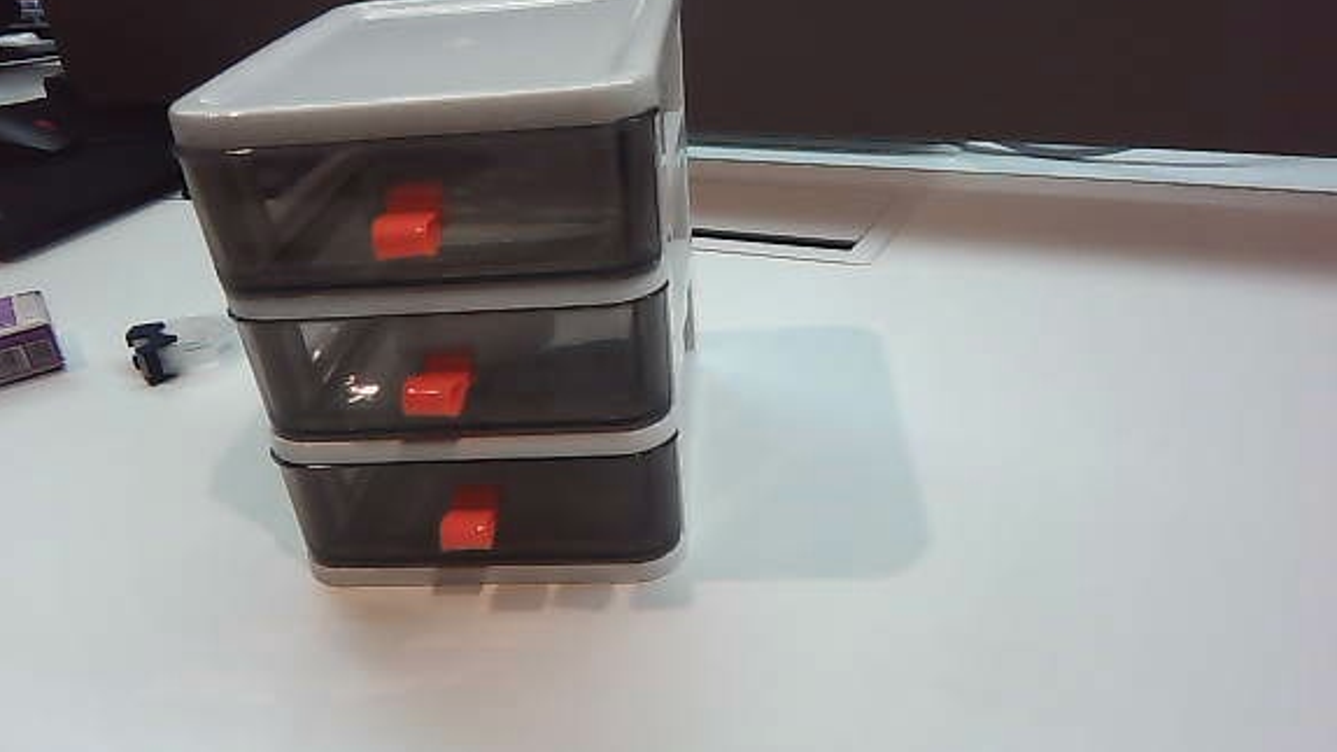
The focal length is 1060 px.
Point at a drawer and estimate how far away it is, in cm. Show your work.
Position in the image: (515, 508)
Endpoints: (300, 519), (679, 499)
Apparent size = √((679 - 300)² + (519 - 499)²) = 380 px
Real size ≈ 12.4 cm
Depth = focal length × real size / apparent size = 1060 × 12.4 / 380 = 34.6 cm
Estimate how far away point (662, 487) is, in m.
0.337
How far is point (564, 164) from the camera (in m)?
0.278
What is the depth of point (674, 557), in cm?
35.4
